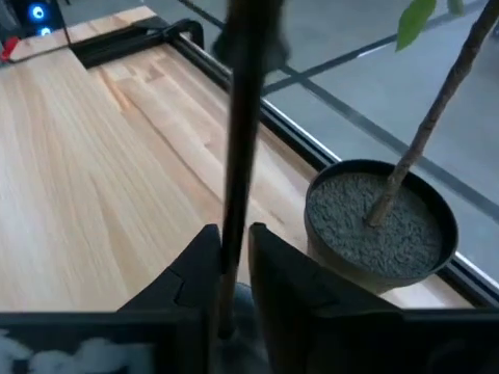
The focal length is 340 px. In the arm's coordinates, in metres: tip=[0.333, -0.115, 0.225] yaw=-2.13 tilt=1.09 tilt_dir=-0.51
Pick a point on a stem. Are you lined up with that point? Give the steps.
Stem: pixel (486, 21)
Where the gripper would land if lowered vertically: (241, 242)
Offset right in the picture ≈ 0.132 m
Offset up in the picture ≈ 0.119 m
Picture right, in the arm's axes = (cos(yaw), sin(yaw)) = (cos(-2.13), sin(-2.13)) = (-0.531, -0.848)
Picture up, in the arm's axes = (-sin(yaw), cos(yaw)) = (0.848, -0.531)
Move = offset right × picture right + offset up × picture up = 0.132 × (-0.531, -0.848) + 0.119 × (0.848, -0.531) = (0.031, -0.175) m
Target = tip + move = (0.333, -0.115) + (0.031, -0.175) = (0.364, -0.290) m
Length of the move = √(0.031² + (-0.175)²) = 0.178 m
Lined up (within 0.02 m)? 0.178 ≥ 0.02, so no
